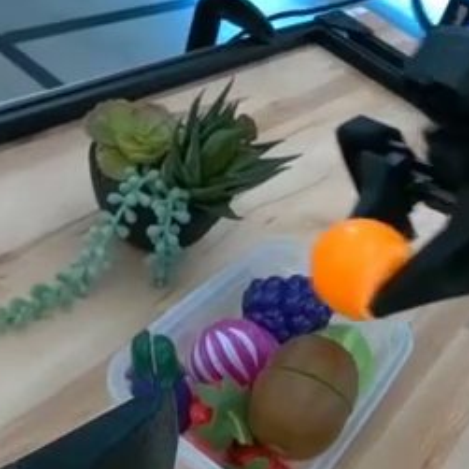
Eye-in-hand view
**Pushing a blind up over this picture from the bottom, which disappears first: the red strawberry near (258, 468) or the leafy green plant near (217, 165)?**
the red strawberry

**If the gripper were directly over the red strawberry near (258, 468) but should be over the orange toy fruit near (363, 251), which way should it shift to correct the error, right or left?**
right

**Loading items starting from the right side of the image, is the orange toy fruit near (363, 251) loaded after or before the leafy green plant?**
before

